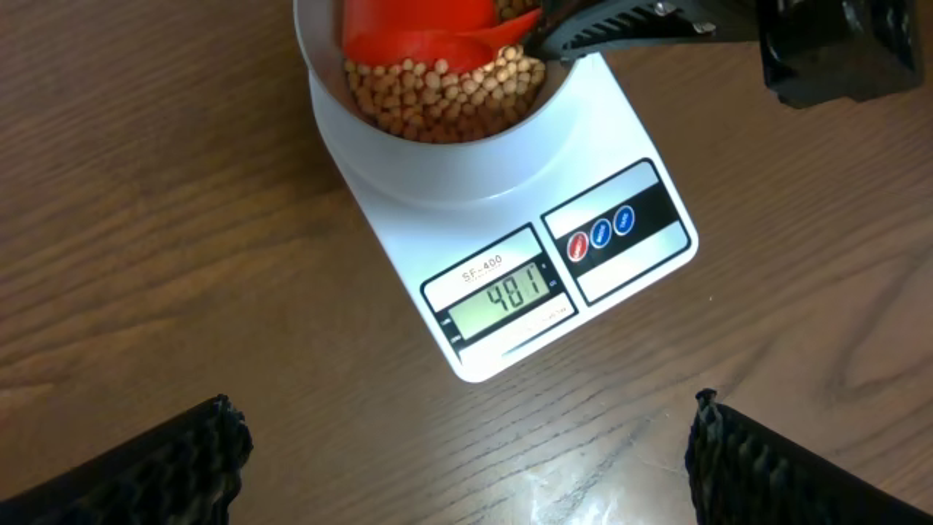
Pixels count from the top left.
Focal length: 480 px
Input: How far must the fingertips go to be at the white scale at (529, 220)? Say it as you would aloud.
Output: Seventeen centimetres.
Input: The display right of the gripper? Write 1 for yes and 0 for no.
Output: 1
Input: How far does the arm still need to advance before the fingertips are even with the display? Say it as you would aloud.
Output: Fifteen centimetres.
